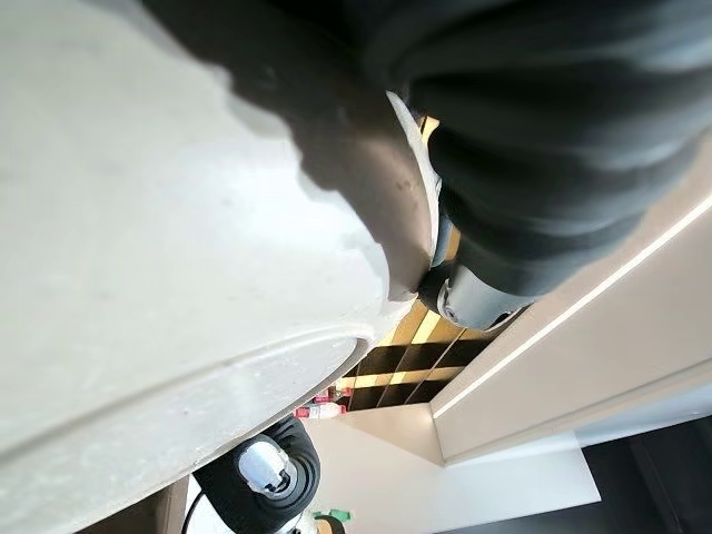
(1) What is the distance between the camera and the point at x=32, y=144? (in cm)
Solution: 4 cm
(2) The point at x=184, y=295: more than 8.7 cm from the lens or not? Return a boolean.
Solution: false
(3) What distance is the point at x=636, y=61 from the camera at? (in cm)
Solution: 4 cm
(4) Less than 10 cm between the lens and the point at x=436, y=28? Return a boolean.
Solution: true
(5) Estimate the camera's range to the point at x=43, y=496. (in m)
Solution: 0.08 m
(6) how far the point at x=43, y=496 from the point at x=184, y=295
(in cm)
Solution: 6 cm
